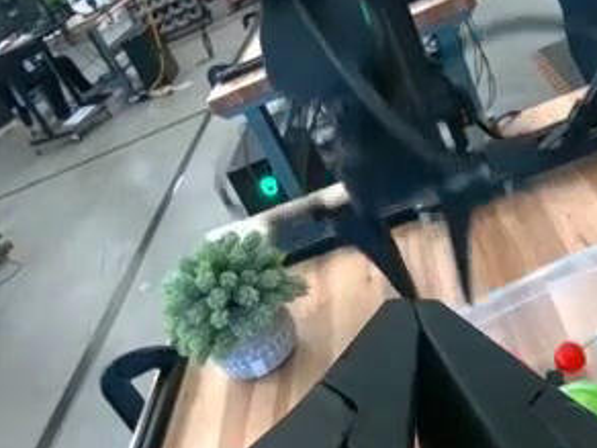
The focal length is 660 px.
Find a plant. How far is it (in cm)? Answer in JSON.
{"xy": [227, 287], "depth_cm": 61.4}
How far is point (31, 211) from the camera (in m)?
4.057
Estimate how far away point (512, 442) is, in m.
0.062
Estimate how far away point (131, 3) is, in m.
4.836
